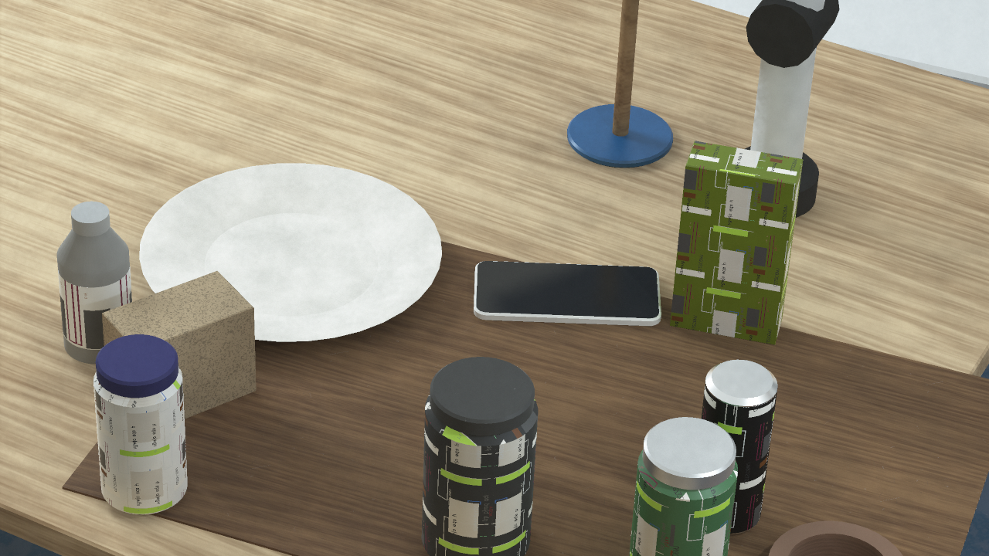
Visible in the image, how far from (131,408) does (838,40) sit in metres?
1.50

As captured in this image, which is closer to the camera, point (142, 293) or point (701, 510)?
point (701, 510)

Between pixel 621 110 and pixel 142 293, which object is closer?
pixel 142 293

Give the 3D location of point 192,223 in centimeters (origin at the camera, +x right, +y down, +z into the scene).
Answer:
(-26.1, -4.7, 222.6)

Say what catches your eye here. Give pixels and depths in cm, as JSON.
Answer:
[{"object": "box", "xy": [197, 337], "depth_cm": 199.5}, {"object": "phone", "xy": [567, 293], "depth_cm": 217.1}]

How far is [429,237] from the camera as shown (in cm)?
221.1

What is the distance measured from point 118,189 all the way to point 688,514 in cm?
70.4

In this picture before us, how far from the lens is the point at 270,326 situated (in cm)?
211.5

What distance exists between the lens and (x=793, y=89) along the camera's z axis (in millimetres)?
2217

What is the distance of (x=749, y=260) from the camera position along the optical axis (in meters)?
2.09

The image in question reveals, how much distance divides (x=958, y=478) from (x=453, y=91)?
26.44 inches

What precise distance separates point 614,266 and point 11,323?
510 mm

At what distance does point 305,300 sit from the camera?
2157mm

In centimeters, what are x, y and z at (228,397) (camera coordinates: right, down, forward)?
(-21.2, 9.5, 205.1)

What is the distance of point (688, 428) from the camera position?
184.8 centimetres

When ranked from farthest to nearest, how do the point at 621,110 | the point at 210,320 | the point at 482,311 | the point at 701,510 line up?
the point at 621,110, the point at 482,311, the point at 210,320, the point at 701,510

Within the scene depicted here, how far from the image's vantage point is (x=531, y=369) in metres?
2.10

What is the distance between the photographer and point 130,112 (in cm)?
238.7
